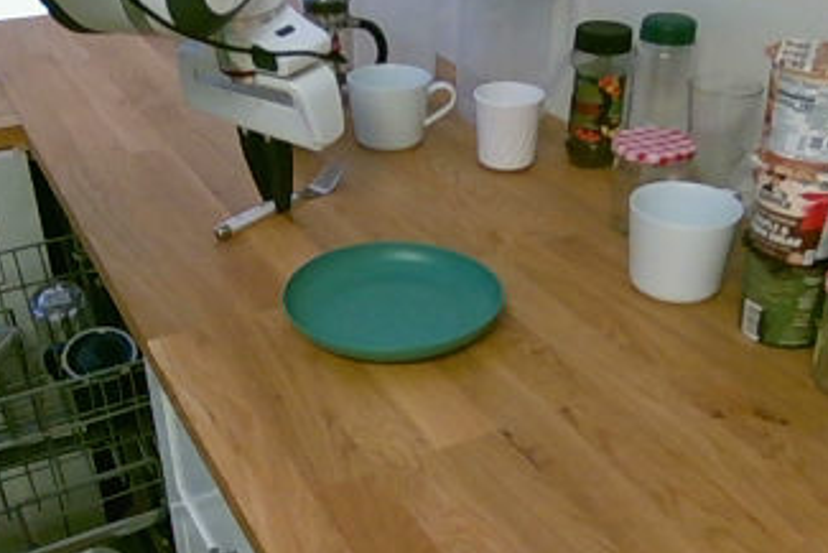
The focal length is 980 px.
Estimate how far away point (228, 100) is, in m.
0.995
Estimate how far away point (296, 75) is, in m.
0.907
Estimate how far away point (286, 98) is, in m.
0.935
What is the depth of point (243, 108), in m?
0.985
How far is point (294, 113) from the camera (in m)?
0.937
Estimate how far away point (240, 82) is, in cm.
96.9
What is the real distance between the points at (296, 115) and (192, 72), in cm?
15.0
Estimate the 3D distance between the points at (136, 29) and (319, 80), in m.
0.170
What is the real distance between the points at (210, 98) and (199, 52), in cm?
4.9
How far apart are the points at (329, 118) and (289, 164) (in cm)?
10.6
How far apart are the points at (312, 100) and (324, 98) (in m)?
0.016
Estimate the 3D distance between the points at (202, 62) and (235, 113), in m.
0.059
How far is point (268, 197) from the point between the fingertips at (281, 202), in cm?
1.6
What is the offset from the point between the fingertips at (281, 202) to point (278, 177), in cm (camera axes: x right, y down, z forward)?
0.3, -2.0, -4.4
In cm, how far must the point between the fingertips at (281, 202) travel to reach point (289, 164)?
5.7
